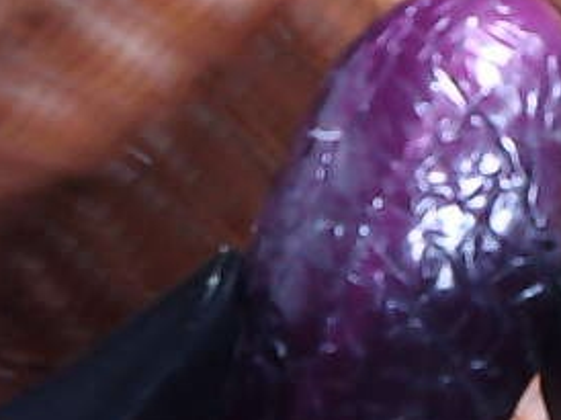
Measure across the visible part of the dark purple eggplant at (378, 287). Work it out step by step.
True size ~ 3.6 cm
Edge pixels: (251, 250), (534, 334)
Size in the image = sqrt((534 - 251)**2 + (334 - 250)**2) = 295 px
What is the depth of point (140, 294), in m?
0.203
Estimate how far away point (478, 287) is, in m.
0.104
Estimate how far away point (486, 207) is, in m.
0.103
